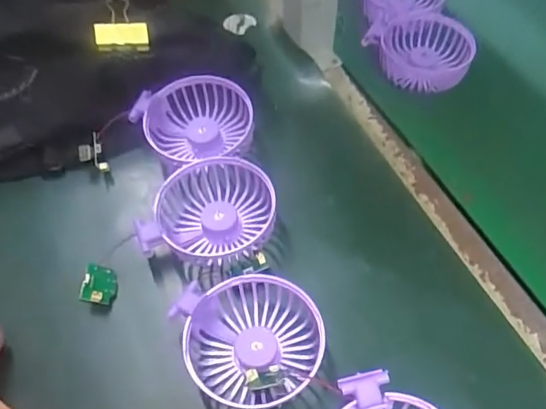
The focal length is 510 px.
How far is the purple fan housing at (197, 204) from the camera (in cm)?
39.2
